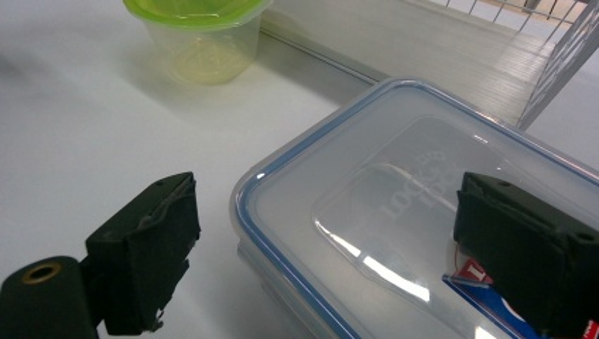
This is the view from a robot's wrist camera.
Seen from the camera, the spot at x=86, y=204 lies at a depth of 189 mm.
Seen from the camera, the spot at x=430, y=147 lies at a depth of 215 mm.
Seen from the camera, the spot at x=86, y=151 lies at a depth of 213 mm.
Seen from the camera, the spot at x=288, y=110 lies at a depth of 244 mm.
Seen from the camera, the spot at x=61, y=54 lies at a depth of 278 mm.
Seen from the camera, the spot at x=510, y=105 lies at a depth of 230 mm.
